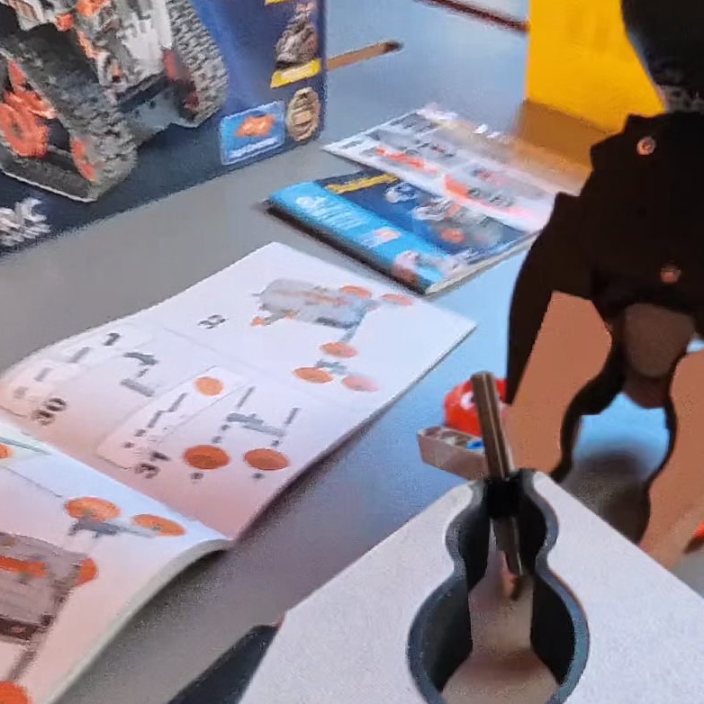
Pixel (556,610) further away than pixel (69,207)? no
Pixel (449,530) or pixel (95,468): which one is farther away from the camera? pixel (95,468)
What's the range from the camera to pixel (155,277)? 41 cm
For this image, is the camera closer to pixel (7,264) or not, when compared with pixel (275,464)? no
